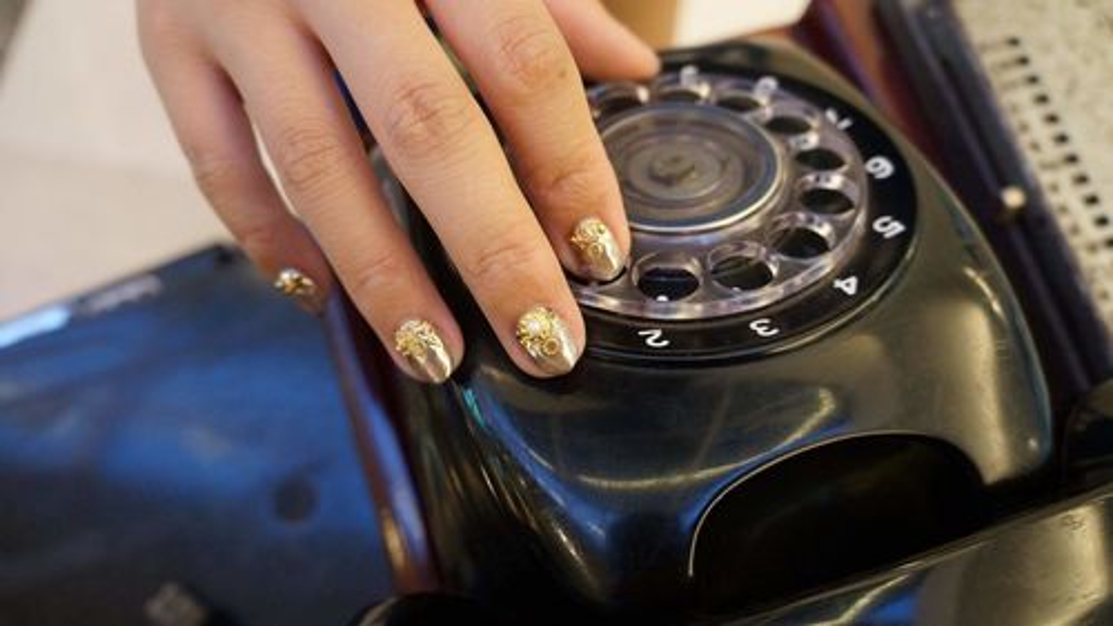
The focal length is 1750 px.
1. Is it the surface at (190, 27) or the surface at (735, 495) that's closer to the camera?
It looks like the surface at (735, 495) is nearer.
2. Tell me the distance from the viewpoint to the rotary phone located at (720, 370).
39.6 cm from the camera.
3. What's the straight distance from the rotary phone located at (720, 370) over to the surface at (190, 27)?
About 18.6 cm apart.
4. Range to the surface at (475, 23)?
Depth: 43.9 cm.
